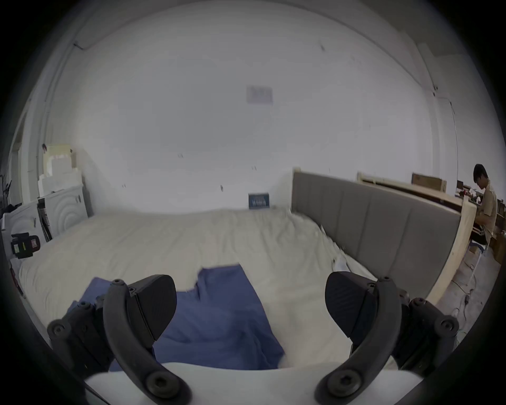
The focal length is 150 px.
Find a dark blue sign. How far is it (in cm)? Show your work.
Position in the image: (257, 201)
Edges: (248, 201), (269, 200)
Apparent size = sqrt((269 - 248)**2 + (201 - 200)**2) = 21 px
Actual size ~ 18.2 cm
Depth = focal length * actual size / apparent size = 150 * 18.2 / 21 = 130.0 cm
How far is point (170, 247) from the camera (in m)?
0.628
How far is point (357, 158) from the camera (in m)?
1.329
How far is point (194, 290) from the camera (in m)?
0.401
